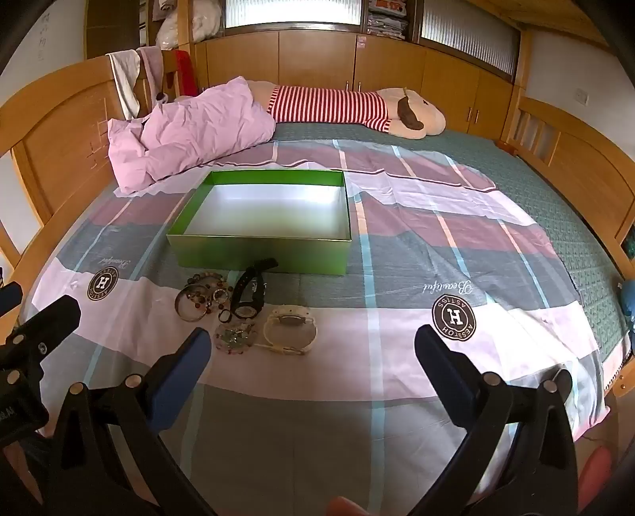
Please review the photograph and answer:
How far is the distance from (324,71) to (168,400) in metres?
1.35

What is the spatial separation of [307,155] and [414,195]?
0.33 m

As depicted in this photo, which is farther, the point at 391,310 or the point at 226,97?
the point at 226,97

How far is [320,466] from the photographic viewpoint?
185 mm

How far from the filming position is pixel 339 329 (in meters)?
0.31

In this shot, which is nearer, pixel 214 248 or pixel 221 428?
pixel 221 428

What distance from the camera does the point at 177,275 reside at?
14.08 inches

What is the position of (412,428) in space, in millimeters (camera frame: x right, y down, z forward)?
(113, 194, 211)

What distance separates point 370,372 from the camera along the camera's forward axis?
0.27 metres

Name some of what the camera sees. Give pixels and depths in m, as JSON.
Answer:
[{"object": "cream watch", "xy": [289, 327], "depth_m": 0.308}, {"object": "black watch", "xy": [248, 296], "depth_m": 0.340}]

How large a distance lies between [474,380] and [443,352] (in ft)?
0.06

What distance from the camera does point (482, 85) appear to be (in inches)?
35.66

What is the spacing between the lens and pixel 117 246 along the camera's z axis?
0.40 m

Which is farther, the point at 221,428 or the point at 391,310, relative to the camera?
the point at 391,310

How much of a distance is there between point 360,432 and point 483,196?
690mm

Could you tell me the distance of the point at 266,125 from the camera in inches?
27.55

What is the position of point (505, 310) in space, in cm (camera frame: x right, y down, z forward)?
(30.9, 8.4, 29.8)

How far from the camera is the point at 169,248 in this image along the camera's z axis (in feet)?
1.31
